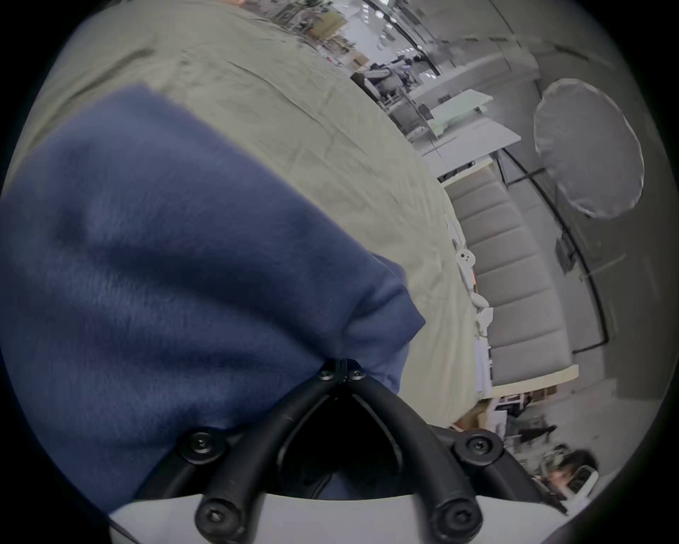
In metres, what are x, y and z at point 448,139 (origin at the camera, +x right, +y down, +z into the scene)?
(1.834, -2.251, 2.592)

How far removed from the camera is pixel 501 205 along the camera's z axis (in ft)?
2.423

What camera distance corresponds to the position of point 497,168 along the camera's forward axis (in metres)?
0.797

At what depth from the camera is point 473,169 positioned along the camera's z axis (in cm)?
92.2

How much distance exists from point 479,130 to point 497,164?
2.387 meters

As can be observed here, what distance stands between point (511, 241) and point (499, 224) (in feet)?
0.353

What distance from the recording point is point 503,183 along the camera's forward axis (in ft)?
2.454

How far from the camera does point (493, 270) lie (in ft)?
2.304

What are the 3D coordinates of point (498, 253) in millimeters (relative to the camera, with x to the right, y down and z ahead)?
(690, -83, 702)

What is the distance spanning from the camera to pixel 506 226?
698mm

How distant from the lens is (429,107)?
2.455 meters

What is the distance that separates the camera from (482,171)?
2.838 ft

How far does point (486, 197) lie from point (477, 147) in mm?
2114

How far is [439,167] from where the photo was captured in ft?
8.024

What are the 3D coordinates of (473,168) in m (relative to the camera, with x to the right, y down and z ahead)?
(0.797, -0.624, 0.923)

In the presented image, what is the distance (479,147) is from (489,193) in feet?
6.760

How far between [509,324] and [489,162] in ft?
2.998
